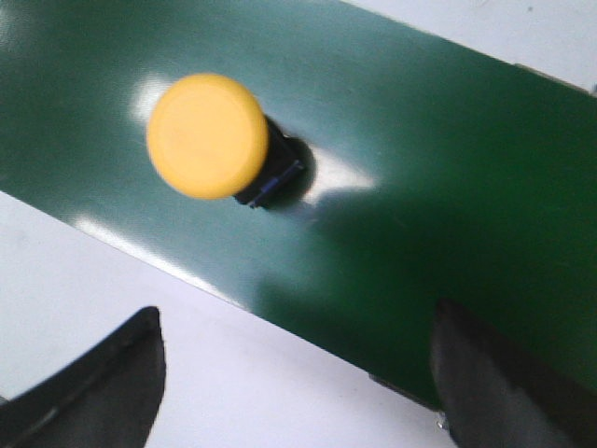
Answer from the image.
Operator: Looking down the gripper's axis, how far ahead of the tips is the yellow button? A rough figure will do.
Robot: 4 cm
Operator: sideways + vertical offset from gripper axis to the yellow button
A rough figure will do.
Robot: Left 3 cm, then up 5 cm
